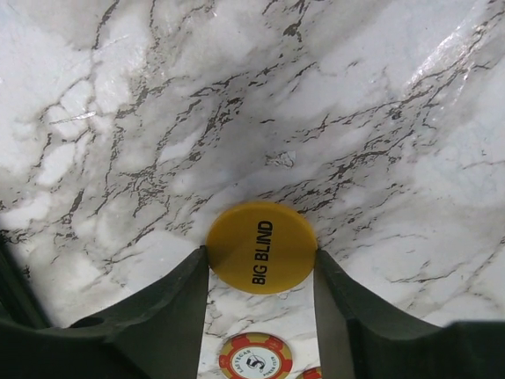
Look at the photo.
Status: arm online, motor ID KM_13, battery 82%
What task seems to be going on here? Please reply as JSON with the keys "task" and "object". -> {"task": "picking up or placing a poker button", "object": "yellow BIG BLIND button"}
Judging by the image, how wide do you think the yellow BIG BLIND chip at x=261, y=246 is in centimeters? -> 4.6 centimetres, roughly.
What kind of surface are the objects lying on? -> They are on a white marble-patterned surface with dark grey veins.
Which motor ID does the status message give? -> KM_13
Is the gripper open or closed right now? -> The gripper is partly open, with a gap between its two fingers.
